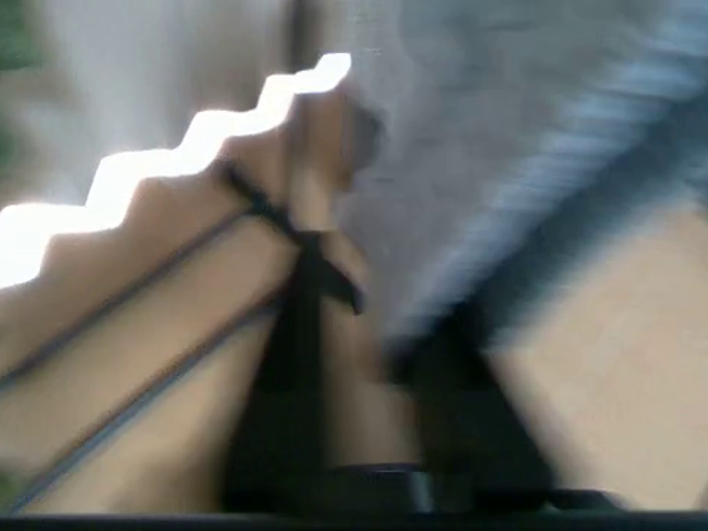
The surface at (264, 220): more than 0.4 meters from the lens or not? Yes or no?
yes
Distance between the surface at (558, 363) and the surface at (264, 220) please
0.529 meters
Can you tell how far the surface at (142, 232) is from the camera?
0.740 meters
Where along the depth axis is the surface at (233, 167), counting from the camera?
0.822 meters
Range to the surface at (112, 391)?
0.630 meters
